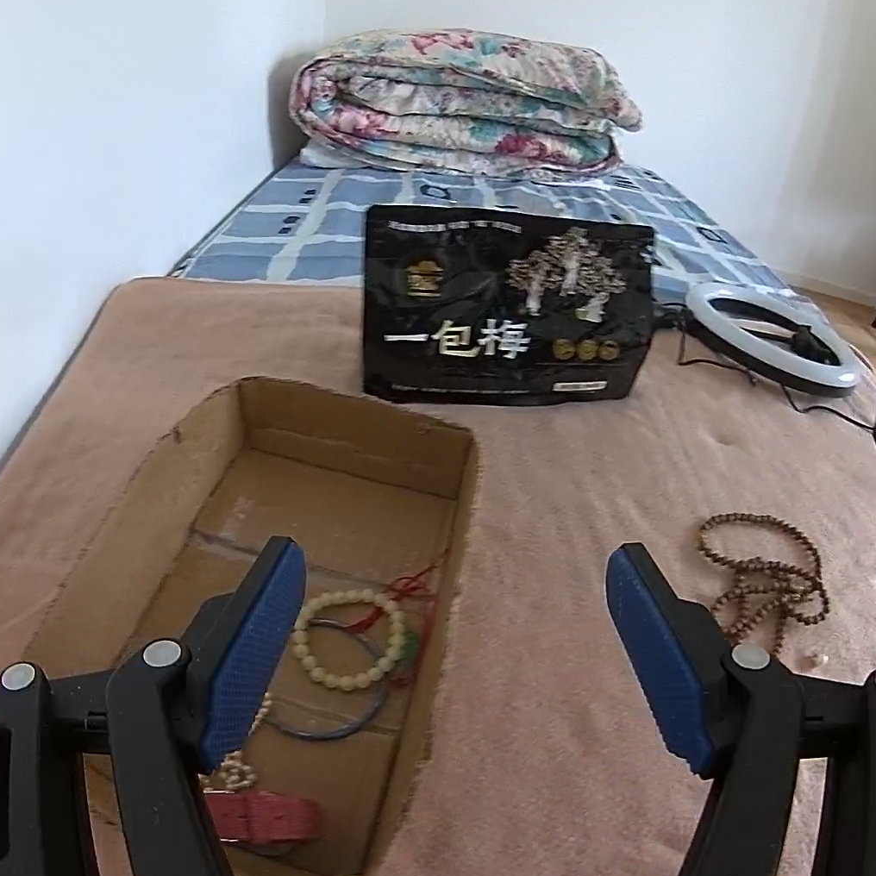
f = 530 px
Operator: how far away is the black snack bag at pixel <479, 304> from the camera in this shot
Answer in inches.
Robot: 15.8 in
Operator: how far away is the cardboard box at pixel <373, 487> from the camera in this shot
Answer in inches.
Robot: 13.5 in
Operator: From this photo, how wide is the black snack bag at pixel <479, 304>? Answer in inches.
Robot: 6.0 in
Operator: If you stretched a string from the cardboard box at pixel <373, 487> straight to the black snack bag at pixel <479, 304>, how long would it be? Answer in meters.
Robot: 0.160 m
